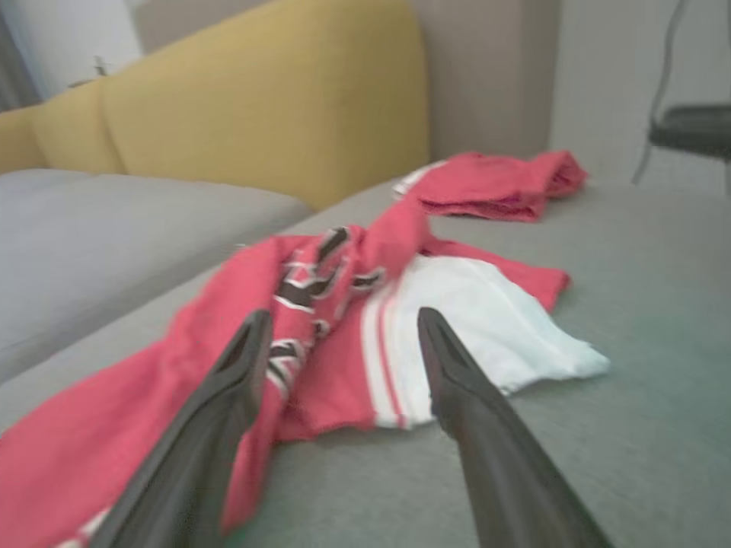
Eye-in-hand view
viewer distance to the spot at (x=349, y=439): 17 centimeters.
depth at the spot at (x=105, y=246): 53 centimeters.
the spot at (x=381, y=76) depth from viewpoint: 69 centimeters.
the spot at (x=123, y=104) camera distance: 113 centimeters.
